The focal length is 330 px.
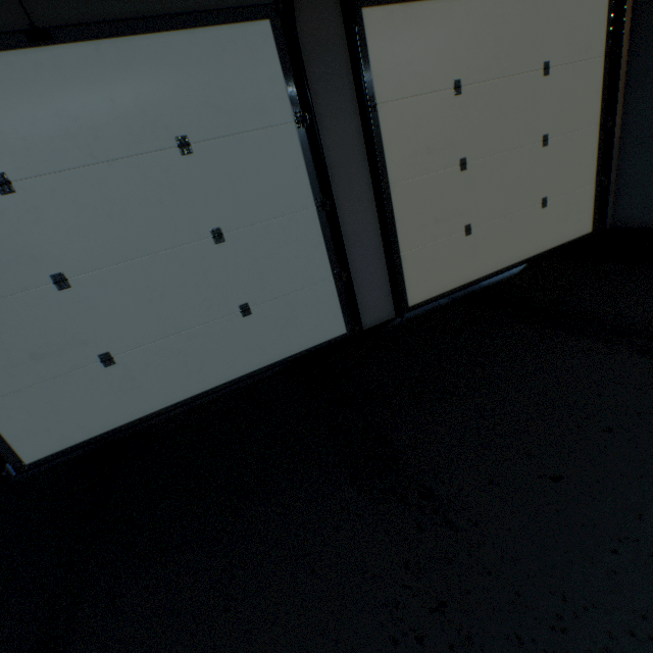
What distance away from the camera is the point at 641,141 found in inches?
119

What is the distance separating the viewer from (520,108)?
264cm

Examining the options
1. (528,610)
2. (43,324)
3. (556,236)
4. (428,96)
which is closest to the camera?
(528,610)

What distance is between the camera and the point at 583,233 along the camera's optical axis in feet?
11.0

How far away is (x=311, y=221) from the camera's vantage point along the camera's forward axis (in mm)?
2270

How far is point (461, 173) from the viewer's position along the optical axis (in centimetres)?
261

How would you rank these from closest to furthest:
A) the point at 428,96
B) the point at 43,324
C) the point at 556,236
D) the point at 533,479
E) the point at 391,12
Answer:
the point at 533,479, the point at 43,324, the point at 391,12, the point at 428,96, the point at 556,236

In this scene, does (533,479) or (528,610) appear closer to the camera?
(528,610)

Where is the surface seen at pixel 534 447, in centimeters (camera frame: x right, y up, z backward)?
(84, -49, -133)

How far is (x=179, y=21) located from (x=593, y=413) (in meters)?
2.77

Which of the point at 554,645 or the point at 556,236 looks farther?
the point at 556,236

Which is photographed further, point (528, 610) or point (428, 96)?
point (428, 96)

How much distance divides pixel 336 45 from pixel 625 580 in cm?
280

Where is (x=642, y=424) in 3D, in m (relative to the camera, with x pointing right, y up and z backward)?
(1.26, -0.39, -1.30)

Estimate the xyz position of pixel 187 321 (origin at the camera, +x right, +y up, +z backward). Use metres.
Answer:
(-0.92, 0.03, -2.15)

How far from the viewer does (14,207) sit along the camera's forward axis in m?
1.68

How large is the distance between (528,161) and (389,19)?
1618mm

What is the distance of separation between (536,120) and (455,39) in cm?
100

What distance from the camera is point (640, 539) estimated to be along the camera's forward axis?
0.96 m

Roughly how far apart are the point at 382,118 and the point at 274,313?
1540mm

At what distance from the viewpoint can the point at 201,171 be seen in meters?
1.94

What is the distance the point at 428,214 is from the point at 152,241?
1995 mm

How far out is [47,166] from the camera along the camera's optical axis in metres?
1.68
